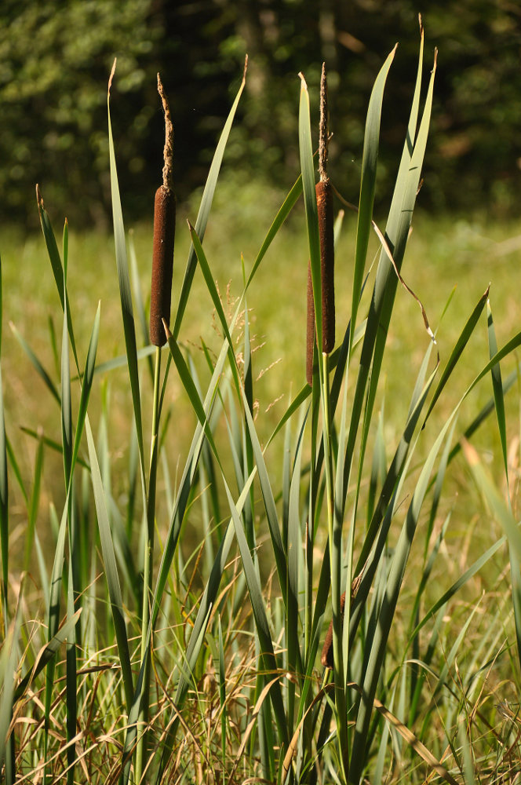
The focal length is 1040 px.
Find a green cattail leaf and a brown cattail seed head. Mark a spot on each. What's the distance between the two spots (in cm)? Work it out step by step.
Green cattail leaf: pixel (388, 273), depth ≈ 111.3 cm
Brown cattail seed head: pixel (327, 261), depth ≈ 111.3 cm
Gap in the image plane ≈ 6.7 cm
Depth gap = 111.3 - 111.3 = 0.0 cm
Straight-line distance = √(gap in the image plane² + depth gap²) = √(6.7² + 0.0²) = 6.7 cm
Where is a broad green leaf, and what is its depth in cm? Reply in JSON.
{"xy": [125, 286], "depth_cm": 116.1}
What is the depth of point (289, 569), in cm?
122.5
